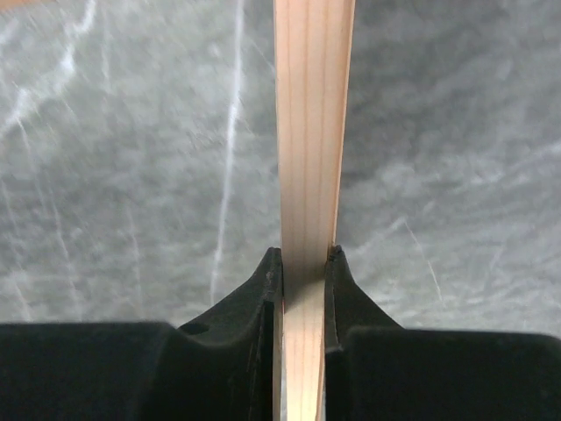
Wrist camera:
The scene depth at point (390, 169) is 16 centimeters.
The distance separating the strip at (312, 131) and point (109, 86) is roughly 9 centimeters.
Point (541, 73) sits 13 centimeters from the camera.
The distance between the lens and the strip at (312, 131) is 10 centimeters.
Point (195, 219) sits 18 centimeters from the camera.
Of the two, point (81, 250) and point (109, 86), the one nearest the camera is point (109, 86).
From point (541, 73) to point (81, 250) it is 22 centimeters.
